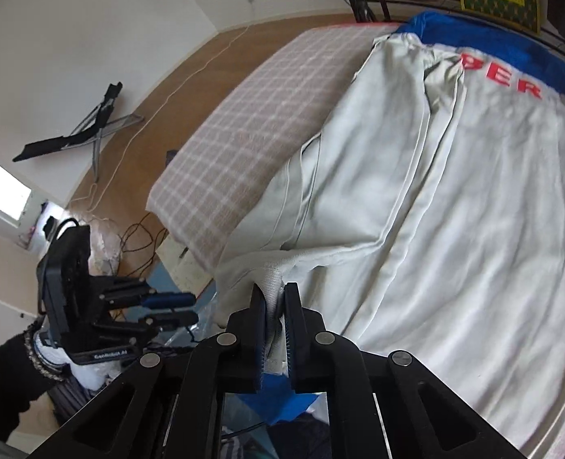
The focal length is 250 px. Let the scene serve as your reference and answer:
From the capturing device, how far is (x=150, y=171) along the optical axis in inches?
43.62

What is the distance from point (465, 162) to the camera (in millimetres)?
194

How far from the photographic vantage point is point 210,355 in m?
0.070

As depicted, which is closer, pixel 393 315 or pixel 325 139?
pixel 393 315

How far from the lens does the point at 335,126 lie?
246mm

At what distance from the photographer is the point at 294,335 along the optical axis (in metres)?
0.087

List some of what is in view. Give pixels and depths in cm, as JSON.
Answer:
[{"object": "plaid-covered bed", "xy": [246, 126], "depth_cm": 38.1}]

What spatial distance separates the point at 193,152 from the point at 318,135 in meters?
0.281

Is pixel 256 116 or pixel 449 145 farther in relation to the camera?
pixel 256 116

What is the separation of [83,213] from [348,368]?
76.40 inches

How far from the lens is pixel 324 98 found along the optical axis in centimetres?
32.4

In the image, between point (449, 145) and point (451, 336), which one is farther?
point (449, 145)

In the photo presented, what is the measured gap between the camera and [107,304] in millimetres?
183

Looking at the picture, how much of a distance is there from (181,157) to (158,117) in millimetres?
1304

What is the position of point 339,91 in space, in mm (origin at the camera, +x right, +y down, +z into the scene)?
(85, -200, 317)

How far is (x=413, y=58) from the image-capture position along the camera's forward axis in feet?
0.754

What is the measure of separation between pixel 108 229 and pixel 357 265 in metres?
1.314

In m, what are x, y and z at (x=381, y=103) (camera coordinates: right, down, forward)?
(0.111, -0.139, 0.236)
